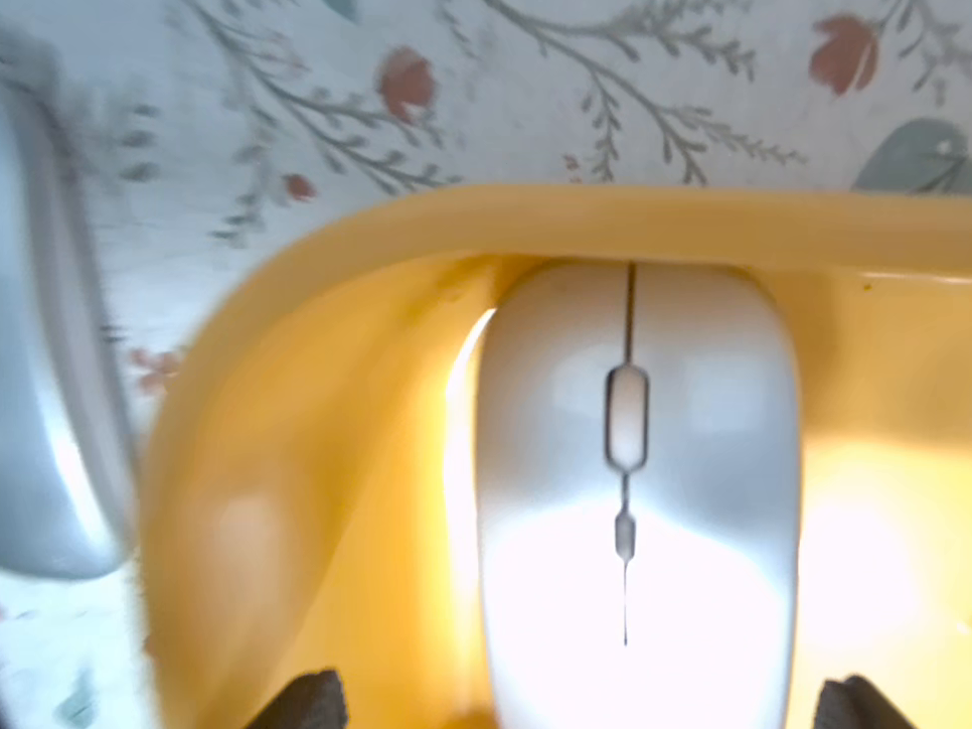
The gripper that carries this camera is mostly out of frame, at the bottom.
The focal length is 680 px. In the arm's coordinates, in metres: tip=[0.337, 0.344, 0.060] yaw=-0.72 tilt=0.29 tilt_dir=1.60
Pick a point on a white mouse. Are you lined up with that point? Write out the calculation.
White mouse: at (638, 431)
Spot straight below the gripper: (615, 605)
Offset right in the image ≈ 0.003 m
Offset up in the image ≈ 0.029 m
Image right, in the arm's axes = (cos(yaw), sin(yaw)) = (cos(-0.72), sin(-0.72)) = (0.752, -0.659)
Image up, in the arm's axes = (-sin(yaw), cos(yaw)) = (0.659, 0.752)
Move = offset right * image right + offset up * image up = 0.003 * (0.752, -0.659) + 0.029 * (0.659, 0.752) = (0.021, 0.020) m
Goal = tip + move = (0.337, 0.344) + (0.021, 0.020) = (0.358, 0.364) m
Distance to move = sqrt(0.021^2 + 0.020^2) = 0.029 m
Lined up (within 0.02 m)? 0.029 >= 0.02, so no
